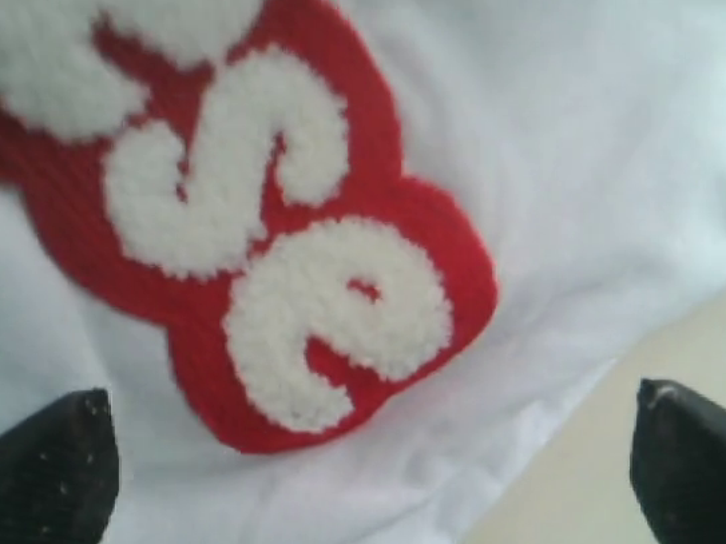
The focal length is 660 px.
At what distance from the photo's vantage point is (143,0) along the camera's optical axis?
92 mm

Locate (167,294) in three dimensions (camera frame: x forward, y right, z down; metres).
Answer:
(0.119, -0.035, 0.004)

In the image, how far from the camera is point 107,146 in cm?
10.4

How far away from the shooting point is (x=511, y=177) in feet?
0.457

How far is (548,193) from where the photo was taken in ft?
0.471

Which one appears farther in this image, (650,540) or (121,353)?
(650,540)

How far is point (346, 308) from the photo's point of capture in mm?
130

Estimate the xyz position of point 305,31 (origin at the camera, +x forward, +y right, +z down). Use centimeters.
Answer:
(11.2, -1.0, -4.1)

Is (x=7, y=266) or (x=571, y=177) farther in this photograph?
(x=571, y=177)

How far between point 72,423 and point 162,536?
0.221 ft

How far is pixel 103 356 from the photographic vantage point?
0.123m

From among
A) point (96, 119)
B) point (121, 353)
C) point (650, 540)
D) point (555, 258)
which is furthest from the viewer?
point (650, 540)

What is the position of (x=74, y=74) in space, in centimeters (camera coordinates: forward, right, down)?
(9.3, -4.1, -2.8)

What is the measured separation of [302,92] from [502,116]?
4.5cm

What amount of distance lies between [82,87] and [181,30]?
1.7cm

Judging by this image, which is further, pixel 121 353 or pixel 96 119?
pixel 121 353

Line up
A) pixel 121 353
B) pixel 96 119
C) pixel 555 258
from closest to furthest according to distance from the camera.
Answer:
pixel 96 119 < pixel 121 353 < pixel 555 258

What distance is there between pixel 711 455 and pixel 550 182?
67 millimetres

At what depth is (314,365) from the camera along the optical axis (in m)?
0.132

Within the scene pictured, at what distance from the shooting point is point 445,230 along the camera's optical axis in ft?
0.438

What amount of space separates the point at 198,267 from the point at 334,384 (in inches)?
1.46

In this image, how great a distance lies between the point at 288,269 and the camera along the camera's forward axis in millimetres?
126
